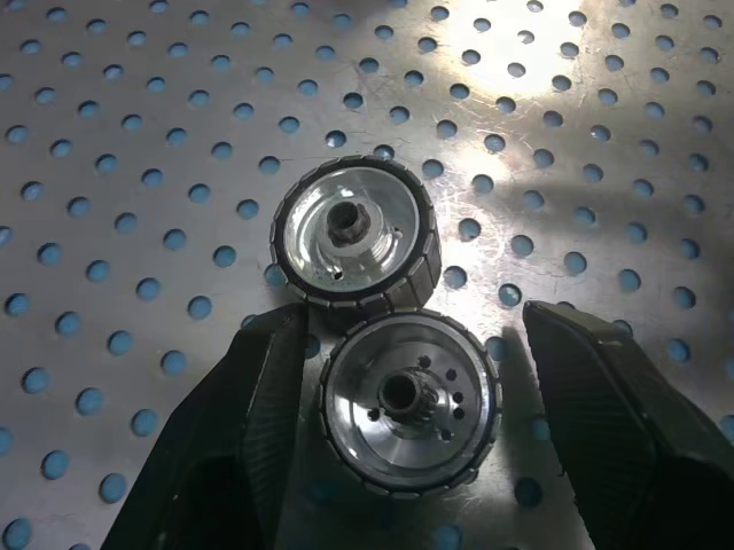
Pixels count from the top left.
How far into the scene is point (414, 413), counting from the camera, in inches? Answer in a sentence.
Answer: Seen from the camera, point (414, 413) lies at a depth of 3.4 inches.
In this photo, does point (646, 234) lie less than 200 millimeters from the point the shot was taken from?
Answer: Yes
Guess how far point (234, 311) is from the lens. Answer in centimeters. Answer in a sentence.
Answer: The z-distance from the camera to point (234, 311) is 11.5 centimeters.
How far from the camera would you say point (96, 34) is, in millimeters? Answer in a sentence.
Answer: Relative to the camera, point (96, 34) sits at a depth of 145 millimeters.
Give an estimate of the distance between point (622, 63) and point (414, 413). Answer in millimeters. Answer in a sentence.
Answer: Point (622, 63) and point (414, 413) are 133 millimeters apart.
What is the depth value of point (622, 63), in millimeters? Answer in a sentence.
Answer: From the viewpoint of this photo, point (622, 63) is 144 millimeters away.
